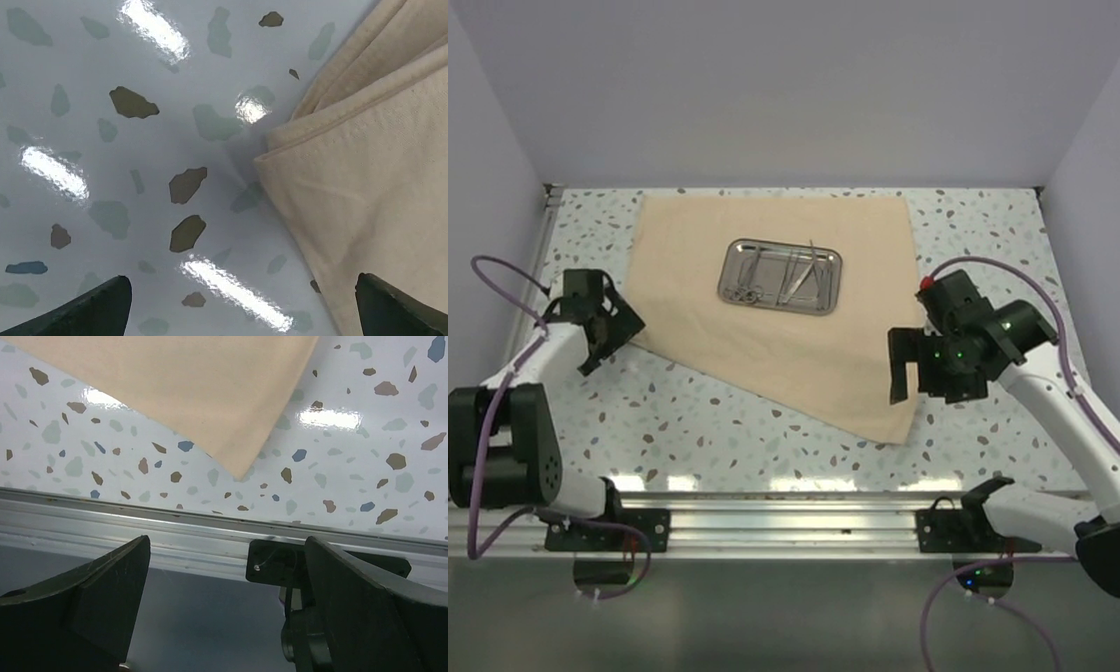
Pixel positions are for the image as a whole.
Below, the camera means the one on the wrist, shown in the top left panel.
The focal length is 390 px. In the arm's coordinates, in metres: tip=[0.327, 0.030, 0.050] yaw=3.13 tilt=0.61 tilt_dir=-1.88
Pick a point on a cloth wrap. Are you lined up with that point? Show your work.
Cloth wrap: pixel (439, 174)
Where the gripper would land if lowered straight down: (230, 246)
Error right in the picture ≈ 0.090 m
Error up in the picture ≈ 0.037 m
Picture right, in the arm's axes = (cos(yaw), sin(yaw)) = (cos(3.13), sin(3.13)) = (-1.000, 0.012)
Picture up, in the arm's axes = (-sin(yaw), cos(yaw)) = (-0.012, -1.000)
Move = error right × picture right + error up × picture up = 0.090 × (-1.000, 0.012) + 0.037 × (-0.012, -1.000) = (-0.090, -0.036) m
Target = tip + move = (0.327, 0.030) + (-0.090, -0.036) = (0.237, -0.006) m
Distance to move = √((-0.090)² + (-0.036)²) = 0.097 m
Lined up (within 0.02 m)? 0.097 ≥ 0.02, so no
